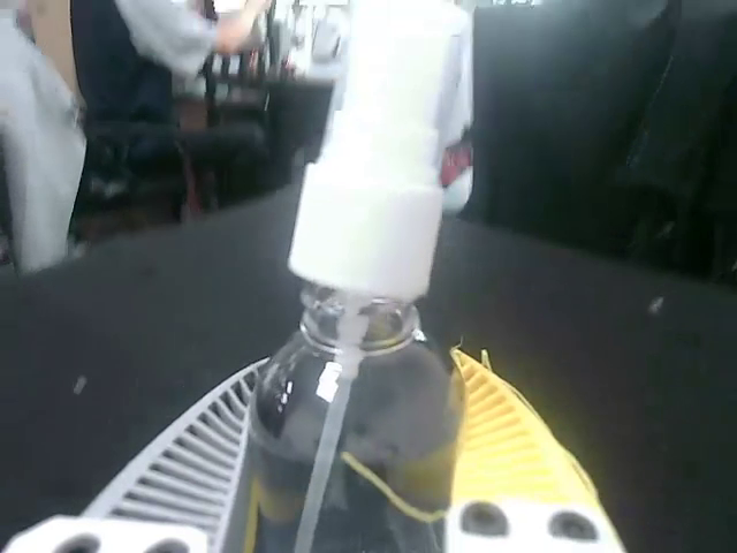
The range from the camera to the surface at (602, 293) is 37.7 centimetres.
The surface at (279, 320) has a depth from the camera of 33.3 centimetres.
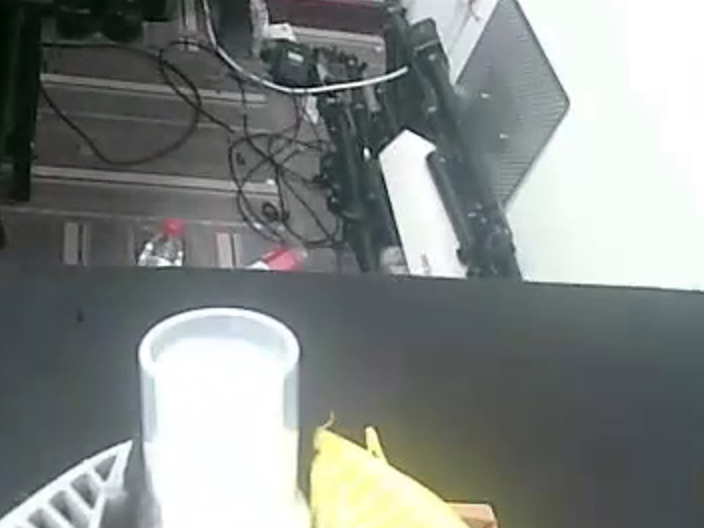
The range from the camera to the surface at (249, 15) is 172.8 centimetres.
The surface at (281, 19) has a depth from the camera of 171.1 centimetres.
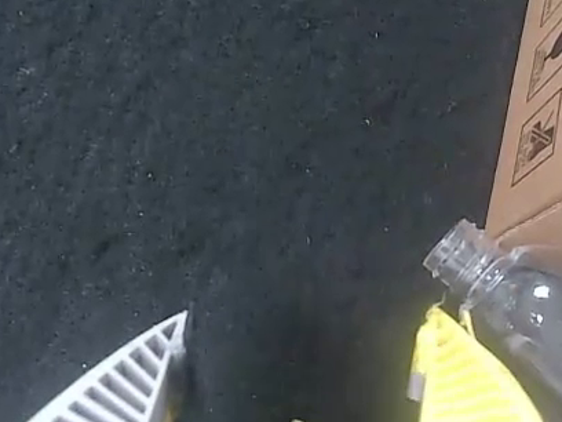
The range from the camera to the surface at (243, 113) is 21.0 centimetres.
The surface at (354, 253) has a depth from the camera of 19.9 centimetres.
